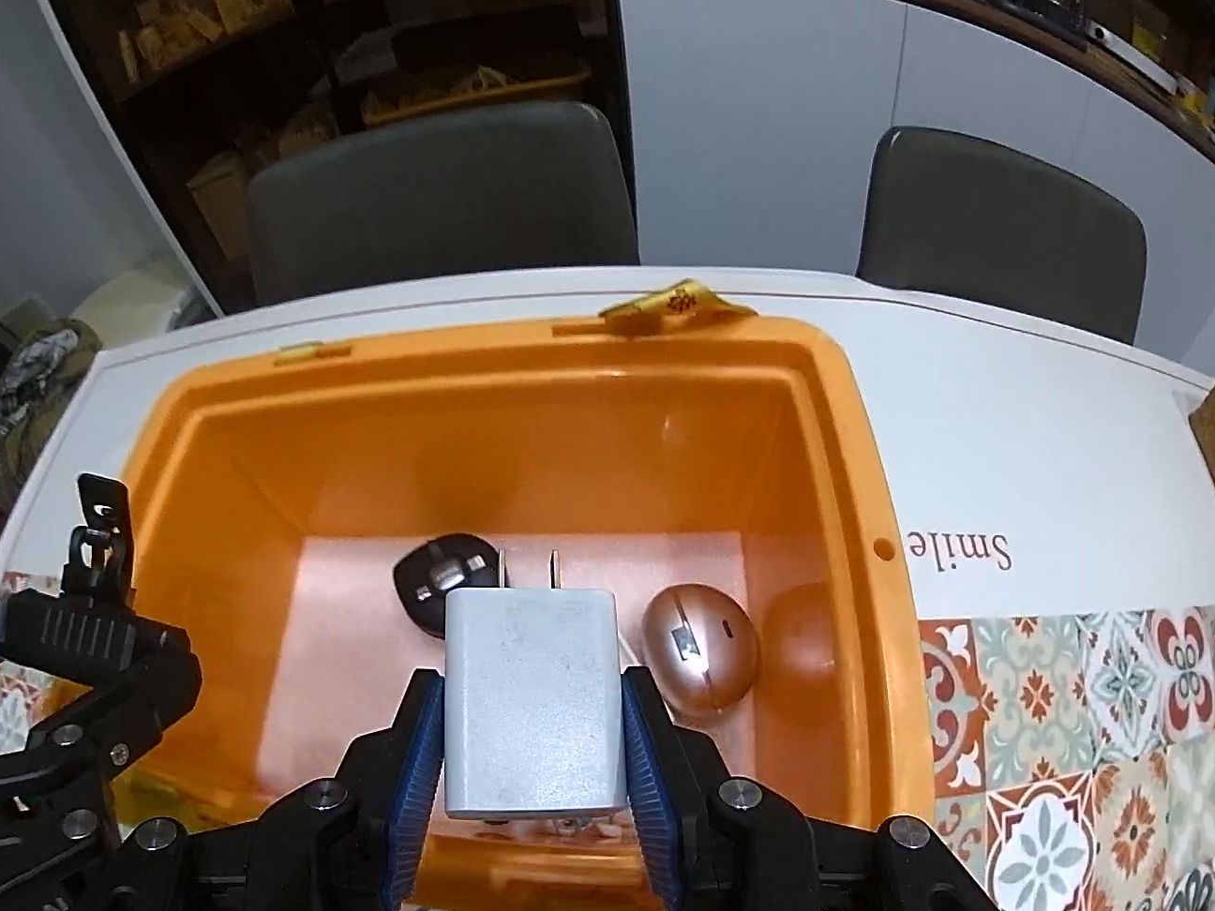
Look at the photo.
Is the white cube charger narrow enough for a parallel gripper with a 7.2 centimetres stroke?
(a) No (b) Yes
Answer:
(b)
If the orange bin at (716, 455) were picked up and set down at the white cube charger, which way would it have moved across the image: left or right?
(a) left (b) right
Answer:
(a)
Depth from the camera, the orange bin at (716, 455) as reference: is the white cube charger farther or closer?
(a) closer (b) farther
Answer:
(a)
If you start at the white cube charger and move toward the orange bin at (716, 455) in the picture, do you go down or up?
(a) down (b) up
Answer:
(b)
